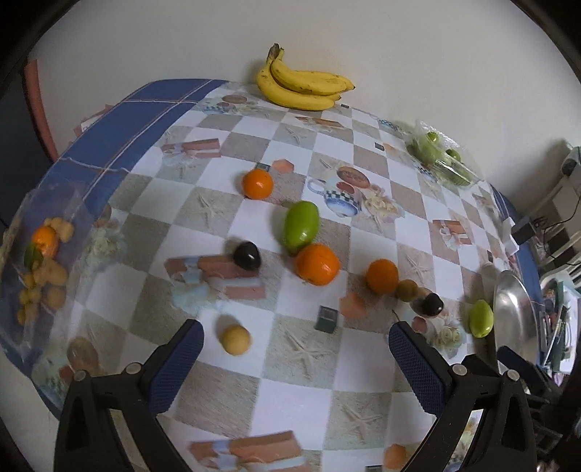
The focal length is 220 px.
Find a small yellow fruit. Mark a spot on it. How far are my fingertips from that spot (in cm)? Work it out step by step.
Where the fingertips would meet: at (293, 313), depth: about 13.1 cm
Small yellow fruit: at (236, 339), depth: about 16.3 cm
Forward = object depth - fingertip depth = 16.3 - 13.1 = 3.2 cm
Right of the fingertips: about -4.5 cm
Down from the fingertips: about 3.2 cm
Distance = sqrt(forward^2 + right^2 + down^2) = sqrt(3.2^2 + (-4.5)^2 + 3.2^2) = 6.4 cm
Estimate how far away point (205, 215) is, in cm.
23.2
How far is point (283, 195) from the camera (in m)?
0.265
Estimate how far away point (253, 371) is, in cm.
17.2
